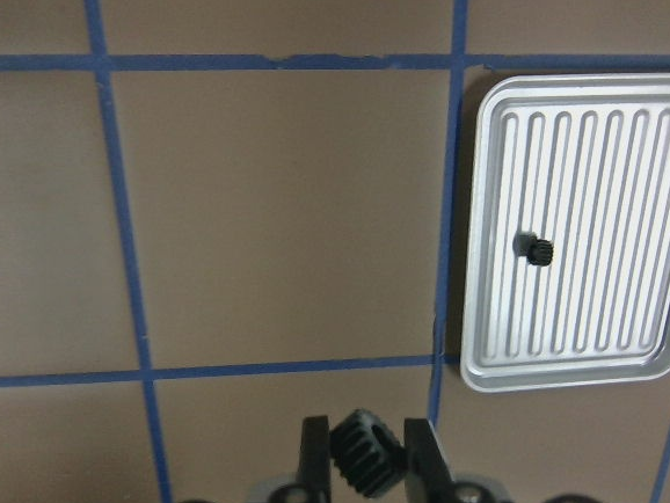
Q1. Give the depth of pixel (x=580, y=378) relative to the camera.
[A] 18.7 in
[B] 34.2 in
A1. A

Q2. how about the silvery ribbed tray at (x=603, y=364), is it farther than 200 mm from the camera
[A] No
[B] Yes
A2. B

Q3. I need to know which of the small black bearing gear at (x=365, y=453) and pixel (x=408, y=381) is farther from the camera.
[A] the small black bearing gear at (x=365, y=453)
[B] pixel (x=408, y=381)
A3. B

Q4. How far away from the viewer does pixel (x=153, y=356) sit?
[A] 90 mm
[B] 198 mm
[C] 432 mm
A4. C

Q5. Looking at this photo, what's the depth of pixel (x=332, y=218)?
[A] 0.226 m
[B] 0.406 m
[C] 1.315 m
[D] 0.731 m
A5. B

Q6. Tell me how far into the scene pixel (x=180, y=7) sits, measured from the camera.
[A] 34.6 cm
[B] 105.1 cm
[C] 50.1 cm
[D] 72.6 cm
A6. A

